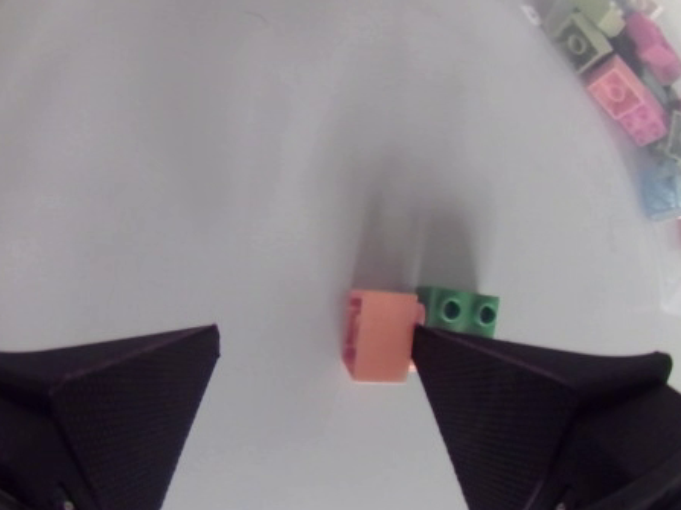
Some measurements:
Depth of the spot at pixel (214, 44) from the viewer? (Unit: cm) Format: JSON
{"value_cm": 14.7}
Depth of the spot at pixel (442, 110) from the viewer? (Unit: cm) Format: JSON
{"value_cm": 15.6}
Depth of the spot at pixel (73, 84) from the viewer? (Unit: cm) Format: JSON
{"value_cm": 13.6}
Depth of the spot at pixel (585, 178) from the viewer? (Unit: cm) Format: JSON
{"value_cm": 16.5}
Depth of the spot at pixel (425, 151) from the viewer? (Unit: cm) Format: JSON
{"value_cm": 15.3}
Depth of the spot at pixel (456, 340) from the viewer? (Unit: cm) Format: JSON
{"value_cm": 8.2}
